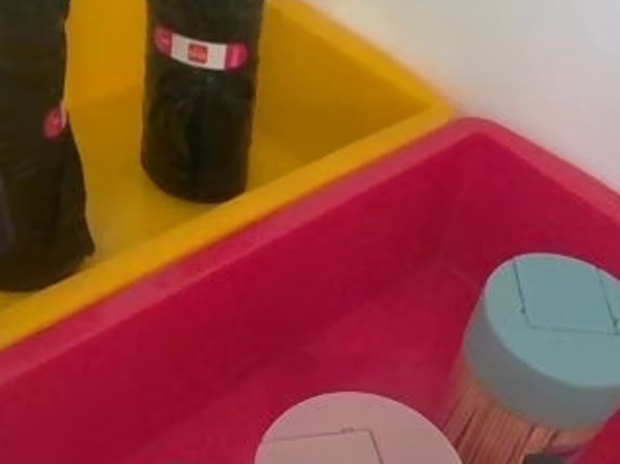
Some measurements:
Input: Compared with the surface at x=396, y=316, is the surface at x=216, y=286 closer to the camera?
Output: yep
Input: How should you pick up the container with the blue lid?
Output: Grip it firmly around its sides and lift it straight up, keeping it upright so the contents don't spill.
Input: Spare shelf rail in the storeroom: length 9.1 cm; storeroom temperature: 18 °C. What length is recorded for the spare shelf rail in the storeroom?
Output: The spare shelf rail is recorded as 9.1 cm long.
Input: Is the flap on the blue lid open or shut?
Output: Shut
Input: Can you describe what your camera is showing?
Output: A yellow bin holding dark wrapped cylindrical packages sits beside a pinkish-red bin holding containers with blue and pale pink lids, next to a white surface.
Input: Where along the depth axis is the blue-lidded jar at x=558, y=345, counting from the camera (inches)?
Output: 7.8 in
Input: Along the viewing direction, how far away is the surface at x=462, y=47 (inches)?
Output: 12.0 in
